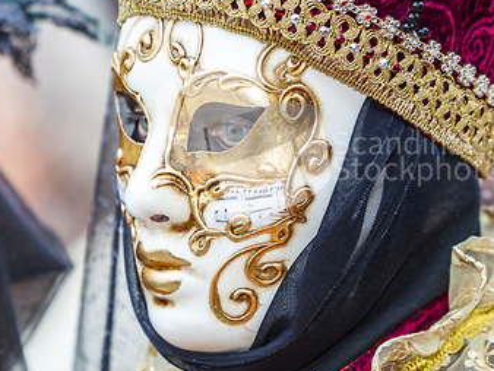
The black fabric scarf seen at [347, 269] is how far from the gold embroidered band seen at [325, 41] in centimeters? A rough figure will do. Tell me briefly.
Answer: roughly 13 centimetres
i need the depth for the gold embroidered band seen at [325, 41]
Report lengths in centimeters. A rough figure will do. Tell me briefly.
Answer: The camera is 68 centimetres from the gold embroidered band seen at [325, 41].
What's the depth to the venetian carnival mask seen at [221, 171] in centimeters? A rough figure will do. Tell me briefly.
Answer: Roughly 68 centimetres from the viewpoint.
